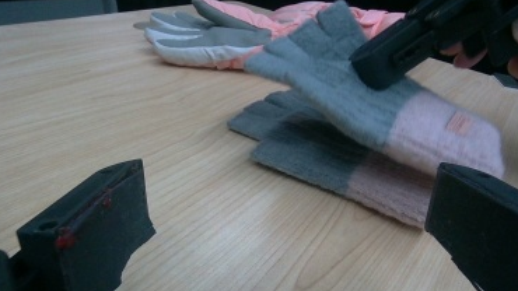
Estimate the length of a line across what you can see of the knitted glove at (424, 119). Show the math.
Real size ≈ 14.4 cm
Endpoints: (291, 33), (503, 171)
Size in pixels = √((503 - 291)² + (171 - 33)²) = 253 px
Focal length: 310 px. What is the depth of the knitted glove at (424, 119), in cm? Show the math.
Depth = focal length × real size / size in pixels = 310 × 14.4 / 253 = 17.6 cm
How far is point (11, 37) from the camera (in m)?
0.35
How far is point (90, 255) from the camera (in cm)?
6.7
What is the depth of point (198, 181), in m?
0.19
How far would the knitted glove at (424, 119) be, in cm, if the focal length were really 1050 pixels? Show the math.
Depth = focal length × real size / size in pixels = 1050 × 14.4 / 253 = 59.8 cm
